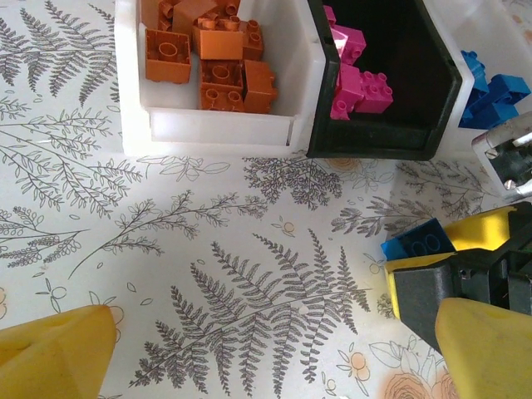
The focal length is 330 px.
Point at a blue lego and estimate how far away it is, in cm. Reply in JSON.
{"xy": [427, 238], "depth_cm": 24.5}
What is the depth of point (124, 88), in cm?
17.3
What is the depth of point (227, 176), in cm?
23.7
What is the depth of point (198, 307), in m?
0.194
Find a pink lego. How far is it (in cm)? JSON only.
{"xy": [377, 100], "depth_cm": 29.5}
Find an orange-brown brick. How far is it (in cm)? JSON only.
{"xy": [169, 64], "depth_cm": 23.1}
